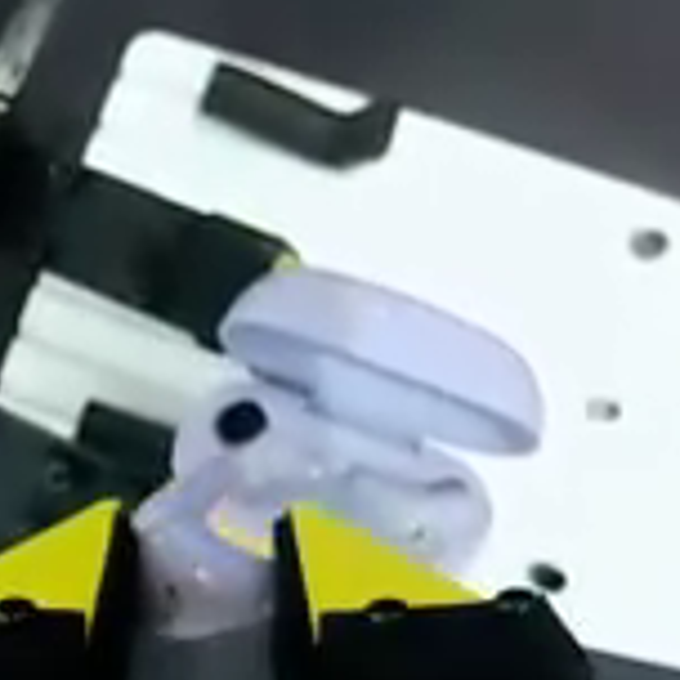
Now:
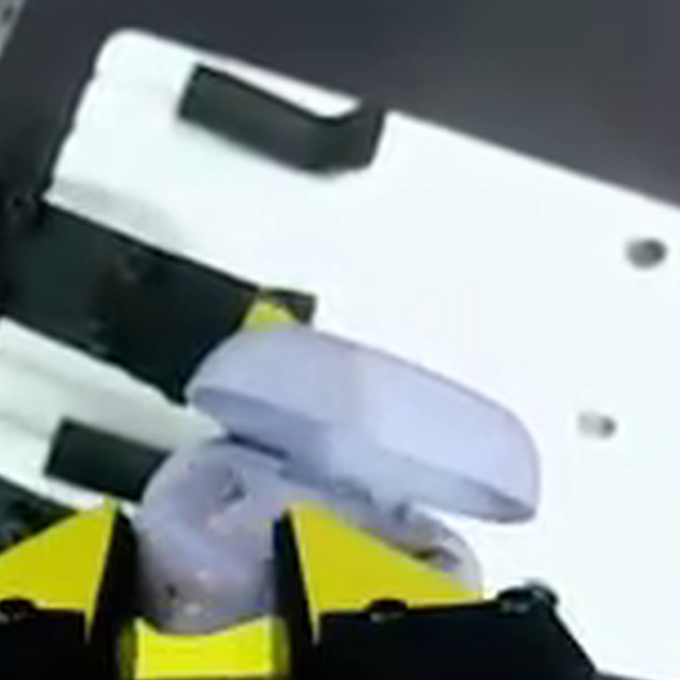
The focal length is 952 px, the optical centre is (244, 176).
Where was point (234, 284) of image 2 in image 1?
[262, 238]
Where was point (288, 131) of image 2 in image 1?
[305, 127]
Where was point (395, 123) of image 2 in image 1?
[407, 119]
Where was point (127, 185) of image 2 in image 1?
[151, 176]
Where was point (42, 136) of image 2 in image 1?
[73, 125]
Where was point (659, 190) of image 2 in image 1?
[663, 184]
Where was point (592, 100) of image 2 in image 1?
[597, 99]
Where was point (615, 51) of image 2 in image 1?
[618, 52]
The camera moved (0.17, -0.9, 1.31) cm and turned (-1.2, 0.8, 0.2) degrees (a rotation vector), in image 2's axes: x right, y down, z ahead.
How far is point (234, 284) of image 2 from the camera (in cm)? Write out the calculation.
Same point in image 1: (262, 238)
Lens distortion: small
Corrected for the turn = (262, 238) rotated by (1.2, -0.8, -0.2) degrees = (249, 218)
Disparity in y = 218 − 284 = -66 px
Pixels from centre = 218 − 176 = 42 px
Depth = (focal length × move down − pixels from centre × move ahead) / disparity = (952 × (-0.9) − 42 × 1.31) / (-66) = (-856.8 − 55.02) / (-66) = -911.82 / (-66) = 13.8 cm
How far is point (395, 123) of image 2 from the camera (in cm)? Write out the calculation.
Same point in image 1: (407, 119)
Lens distortion: small
Corrected for the turn = (407, 119) rotated by (1.2, -0.8, -0.2) degrees = (393, 99)
Disparity in y = 99 − 123 = -24 px
Pixels from centre = 99 − 176 = -77 px
Depth = (focal length × move down − pixels from centre × move ahead) / disparity = (952 × (-0.9) − (-77) × 1.31) / (-24) = (-856.8 − (-100.87)) / (-24) = -755.93 / (-24) = 31.5 cm
